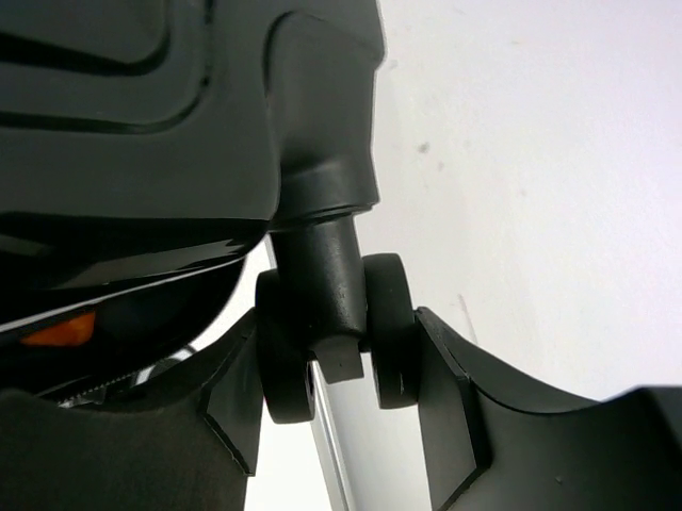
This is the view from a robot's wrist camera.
please estimate depth for the spot at pixel (291,146)
(in centimetres) A rough figure will do.
10
distance from camera to the spot at pixel (341,266), in centimetres? A rough figure will do.
12
Tell me how far into the scene the spot at pixel (238,330) sits, measured from the camera. (in centimetres) A rough figure will do.
12
Which has the lower depth value, the spot at pixel (229,87) or the spot at pixel (408,203)?
spot at pixel (229,87)
